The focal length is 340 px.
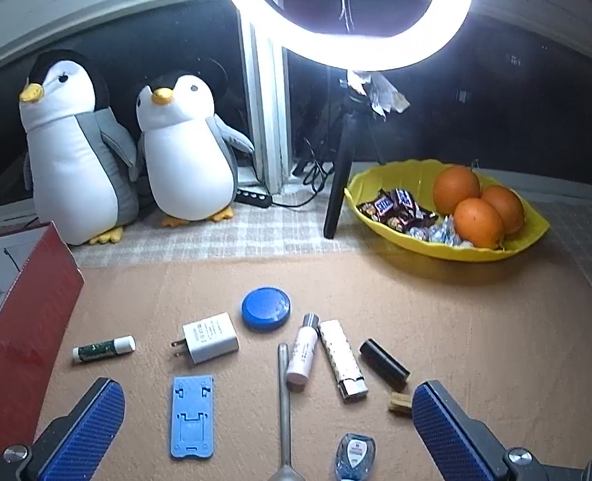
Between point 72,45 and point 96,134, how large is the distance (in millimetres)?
189

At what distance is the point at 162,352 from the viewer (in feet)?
1.043

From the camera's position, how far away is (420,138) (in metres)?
0.564

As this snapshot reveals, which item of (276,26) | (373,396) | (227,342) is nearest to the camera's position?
(373,396)

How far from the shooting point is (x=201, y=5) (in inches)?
15.77

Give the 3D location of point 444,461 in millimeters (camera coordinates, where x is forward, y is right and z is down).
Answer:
(79, 46, 63)

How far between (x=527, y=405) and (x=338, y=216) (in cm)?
32.6

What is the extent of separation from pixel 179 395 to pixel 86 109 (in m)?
0.391

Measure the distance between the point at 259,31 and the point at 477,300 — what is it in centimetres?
43.0

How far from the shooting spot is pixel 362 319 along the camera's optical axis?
0.350 metres

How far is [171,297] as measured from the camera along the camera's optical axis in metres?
0.378

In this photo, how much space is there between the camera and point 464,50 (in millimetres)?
458

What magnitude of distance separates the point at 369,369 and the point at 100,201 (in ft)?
1.355

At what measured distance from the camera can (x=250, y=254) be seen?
435 millimetres

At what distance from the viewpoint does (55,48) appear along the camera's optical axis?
393mm

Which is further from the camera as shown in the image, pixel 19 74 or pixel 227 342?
pixel 19 74

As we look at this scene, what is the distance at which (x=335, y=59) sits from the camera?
353 mm

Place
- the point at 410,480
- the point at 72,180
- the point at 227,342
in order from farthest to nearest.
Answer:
the point at 72,180 → the point at 227,342 → the point at 410,480

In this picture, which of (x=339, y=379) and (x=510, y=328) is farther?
(x=510, y=328)

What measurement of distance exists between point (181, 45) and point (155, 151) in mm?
179

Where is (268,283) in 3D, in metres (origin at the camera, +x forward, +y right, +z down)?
(0.392, -0.031, 0.050)

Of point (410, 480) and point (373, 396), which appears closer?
point (410, 480)

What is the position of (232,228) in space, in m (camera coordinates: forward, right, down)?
(0.478, -0.089, -0.017)
